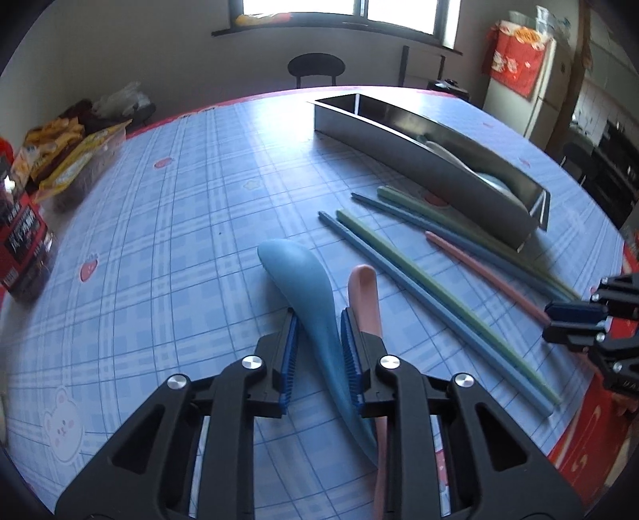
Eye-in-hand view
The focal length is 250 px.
The black chair seen at (316, 68) or the pink spoon seen at (364, 296): which one is farther away from the camera?
That would be the black chair.
The spot at pixel (451, 285) or the blue spoon seen at (304, 288): which one is farther away from the camera?
That would be the spot at pixel (451, 285).
The spot at pixel (310, 195) or the spot at pixel (430, 322): which one is farther away from the camera?
That would be the spot at pixel (310, 195).
The spot at pixel (412, 88) or the spot at pixel (431, 402): which one is farther away from the camera?
That would be the spot at pixel (412, 88).
Tell me the distance between the camera and the spot at pixel (181, 245).
The camera is 16.4 cm from the spot at pixel (181, 245).
How far does the camera sit from the spot at pixel (217, 224)?
Depth: 17.7 cm.
